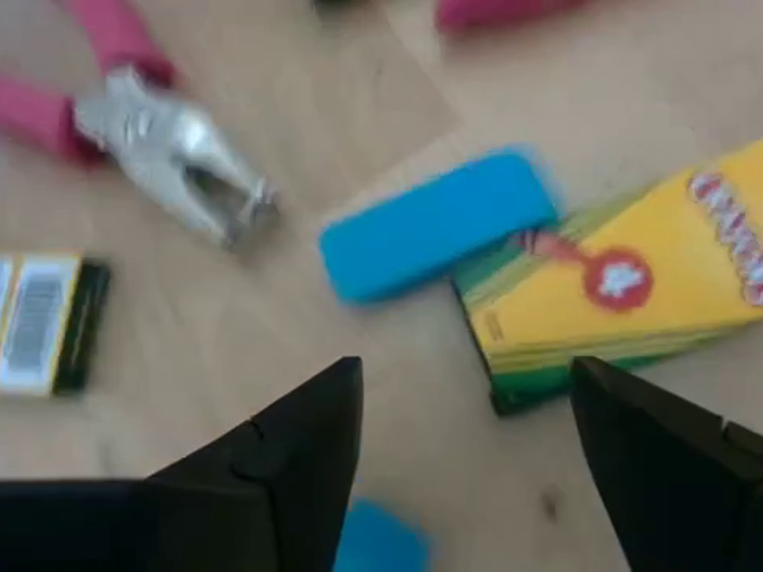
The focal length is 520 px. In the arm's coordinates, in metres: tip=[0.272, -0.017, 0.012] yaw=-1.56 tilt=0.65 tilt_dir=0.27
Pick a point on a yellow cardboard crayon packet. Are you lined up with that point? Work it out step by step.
Yellow cardboard crayon packet: pixel (701, 253)
Going straight down, the gripper lands at: (474, 381)
Gap right in the image ≈ 0.054 m
Gap up in the image ≈ 0.028 m
Image right, in the arm's axes = (cos(yaw), sin(yaw)) = (cos(-1.56), sin(-1.56)) = (0.011, -1.000)
Image up, in the arm's axes = (-sin(yaw), cos(yaw)) = (1.000, 0.011)
Move = gap right * image right + gap up * image up = 0.054 * (0.011, -1.000) + 0.028 * (1.000, 0.011) = (0.029, -0.054) m
New position = tip + move = (0.272, -0.017) + (0.029, -0.054) = (0.301, -0.071) m
Length of the move = sqrt(0.029^2 + (-0.054)^2) = 0.061 m
Lined up (within 0.02 m)? 0.061 >= 0.02, so no
